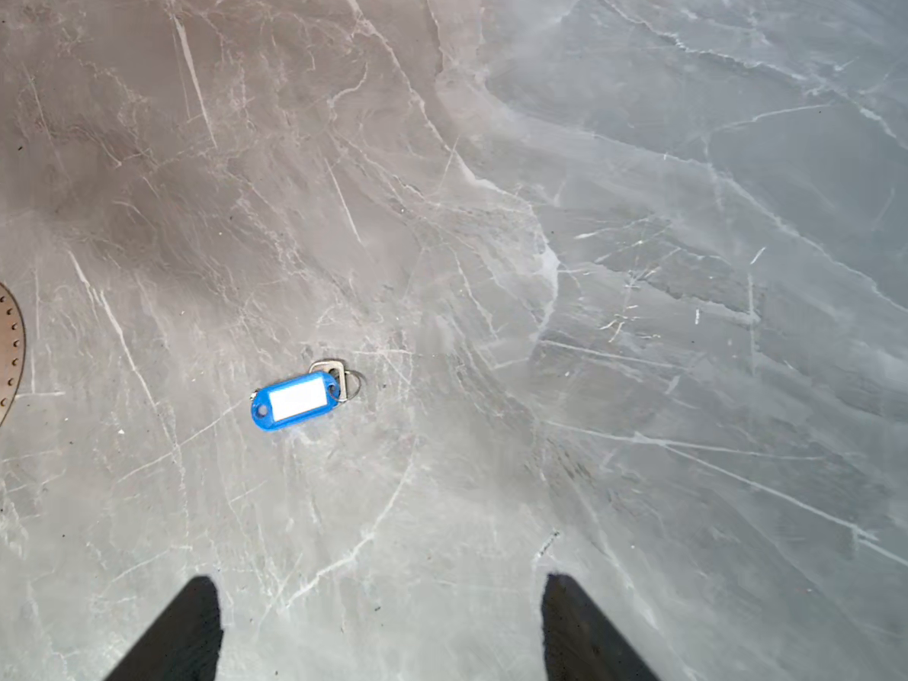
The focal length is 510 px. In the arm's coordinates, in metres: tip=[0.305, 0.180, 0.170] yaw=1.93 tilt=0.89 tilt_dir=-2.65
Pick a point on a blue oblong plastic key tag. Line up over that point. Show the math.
Blue oblong plastic key tag: pixel (296, 400)
Where the gripper would land: (427, 567)
Error right in the image ≈ -0.066 m
Error up in the image ≈ 0.076 m
Image right, in the arm's axes = (cos(yaw), sin(yaw)) = (cos(1.93), sin(1.93)) = (-0.352, 0.936)
Image up, in the arm's axes = (-sin(yaw), cos(yaw)) = (-0.936, -0.352)
Move = error right × image right + error up × image up = -0.066 × (-0.352, 0.936) + 0.076 × (-0.936, -0.352) = (-0.048, -0.089) m
New position = tip + move = (0.305, 0.180) + (-0.048, -0.089) = (0.257, 0.091) m
Length of the move = √((-0.048)² + (-0.089)²) = 0.101 m
Already lined up (within 0.02 m)? 0.101 ≥ 0.02, so no
